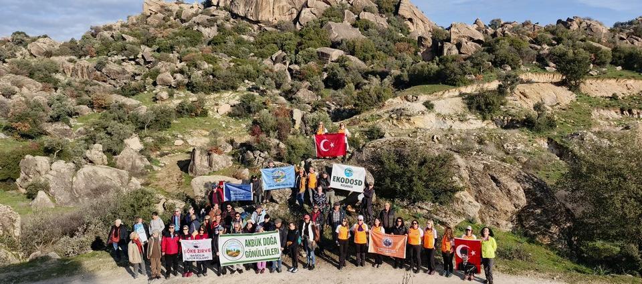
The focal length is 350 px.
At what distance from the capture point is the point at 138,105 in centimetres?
3709

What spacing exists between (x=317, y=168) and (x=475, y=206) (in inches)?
284

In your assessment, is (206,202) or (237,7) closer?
(206,202)

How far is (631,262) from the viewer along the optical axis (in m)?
12.1

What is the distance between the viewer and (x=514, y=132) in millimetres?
29062

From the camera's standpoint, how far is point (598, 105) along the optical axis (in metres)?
35.6

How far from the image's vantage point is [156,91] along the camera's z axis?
4162 centimetres

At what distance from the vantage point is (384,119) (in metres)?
31.5

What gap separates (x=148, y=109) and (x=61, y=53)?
112 ft

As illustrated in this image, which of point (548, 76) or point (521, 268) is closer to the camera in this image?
point (521, 268)

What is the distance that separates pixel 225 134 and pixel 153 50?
34712mm

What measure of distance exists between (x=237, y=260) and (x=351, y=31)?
62.0 metres

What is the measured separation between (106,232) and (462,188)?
1511 cm

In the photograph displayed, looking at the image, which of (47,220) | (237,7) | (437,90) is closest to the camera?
(47,220)

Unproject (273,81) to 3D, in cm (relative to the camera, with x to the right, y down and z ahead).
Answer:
(-625, -798, 4619)

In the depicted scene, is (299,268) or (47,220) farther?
(47,220)

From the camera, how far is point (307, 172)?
53.8ft

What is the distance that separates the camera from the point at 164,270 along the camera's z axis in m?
11.0

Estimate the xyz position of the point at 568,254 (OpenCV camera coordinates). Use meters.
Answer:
(9.63, 4.41, 13.58)

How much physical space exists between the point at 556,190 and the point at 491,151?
901cm

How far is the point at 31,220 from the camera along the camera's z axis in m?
14.8

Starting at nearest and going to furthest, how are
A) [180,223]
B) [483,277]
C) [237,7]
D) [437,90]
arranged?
[483,277], [180,223], [437,90], [237,7]

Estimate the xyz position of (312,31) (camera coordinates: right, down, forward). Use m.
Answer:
(-1.56, -20.53, 64.81)
